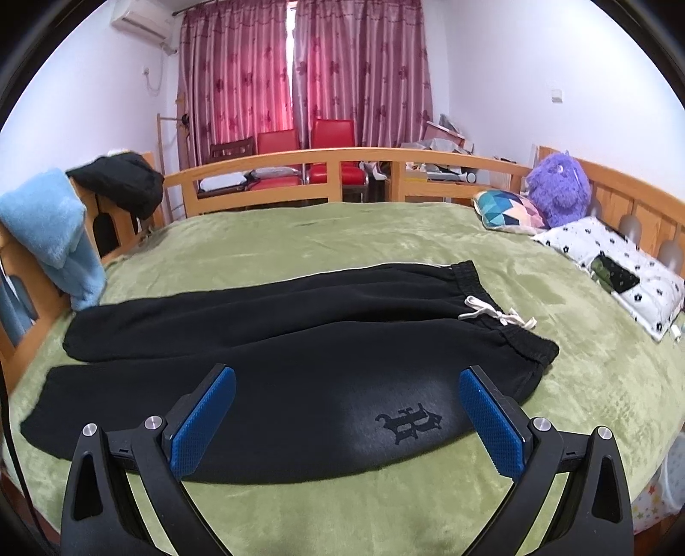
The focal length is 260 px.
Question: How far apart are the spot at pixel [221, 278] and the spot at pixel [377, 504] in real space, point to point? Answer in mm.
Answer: Around 582 millimetres, point to point.

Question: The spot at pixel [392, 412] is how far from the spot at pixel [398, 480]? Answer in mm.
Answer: 89 millimetres

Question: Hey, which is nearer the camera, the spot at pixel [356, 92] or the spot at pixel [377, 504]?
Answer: The spot at pixel [377, 504] sits closer.

